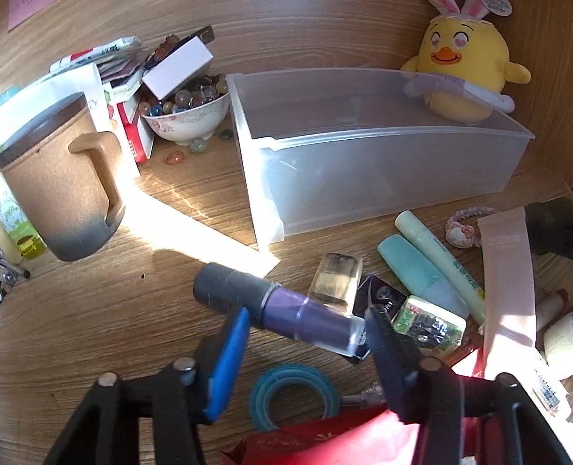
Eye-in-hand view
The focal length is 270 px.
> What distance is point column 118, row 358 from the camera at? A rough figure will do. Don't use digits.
One hundred twenty-seven millimetres
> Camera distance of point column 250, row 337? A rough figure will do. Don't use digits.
One hundred thirty-eight millimetres
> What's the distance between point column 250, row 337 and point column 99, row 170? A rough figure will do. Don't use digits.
One hundred fifty-seven millimetres
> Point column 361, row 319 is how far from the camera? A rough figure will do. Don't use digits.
One hundred thirteen millimetres
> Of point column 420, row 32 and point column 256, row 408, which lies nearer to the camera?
Point column 256, row 408
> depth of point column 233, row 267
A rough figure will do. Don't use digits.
One hundred seventy-one millimetres
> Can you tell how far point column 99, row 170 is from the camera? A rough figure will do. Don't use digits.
One hundred sixty millimetres
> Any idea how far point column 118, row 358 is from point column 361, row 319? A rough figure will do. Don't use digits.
One hundred forty millimetres
